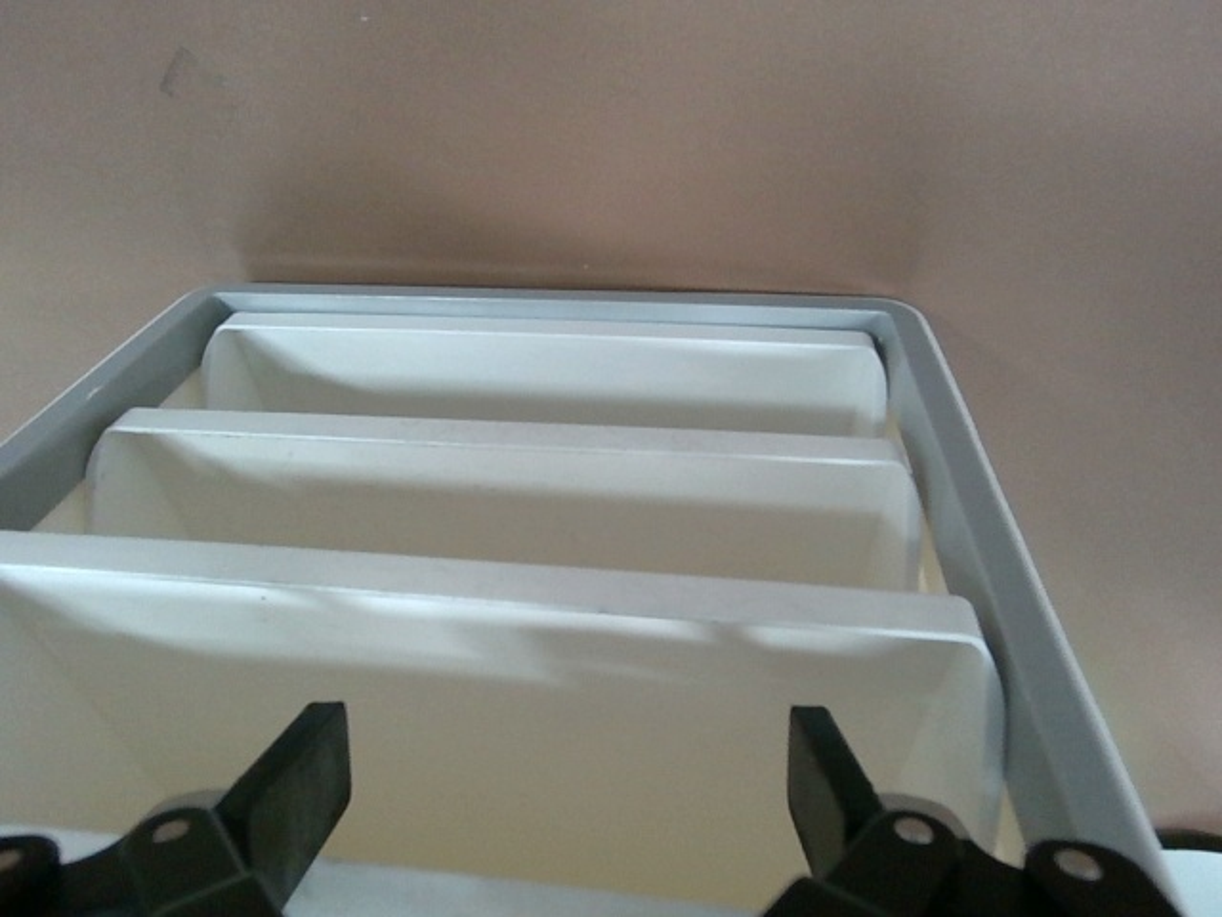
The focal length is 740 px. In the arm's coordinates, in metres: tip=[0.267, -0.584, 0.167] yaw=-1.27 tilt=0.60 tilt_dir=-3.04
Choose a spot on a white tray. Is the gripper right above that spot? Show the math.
White tray: at (655, 501)
Where the gripper would land: (583, 679)
Gap right in the image ≈ 0.011 m
Gap up in the image ≈ 0.000 m
Image right, in the arm's axes = (cos(yaw), sin(yaw)) = (cos(-1.27), sin(-1.27)) = (0.296, -0.955)
Image up, in the arm's axes = (-sin(yaw), cos(yaw)) = (0.955, 0.296)
Move = gap right × image right + gap up × image up = 0.011 × (0.296, -0.955) + 0.000 × (0.955, 0.296) = (0.003, -0.011) m
Goal = tip + move = (0.267, -0.584) + (0.003, -0.011) = (0.270, -0.595) m
Distance to move = √(0.003² + (-0.011)²) = 0.011 m
Lined up (within 0.02 m)? 0.011 < 0.02, so yes
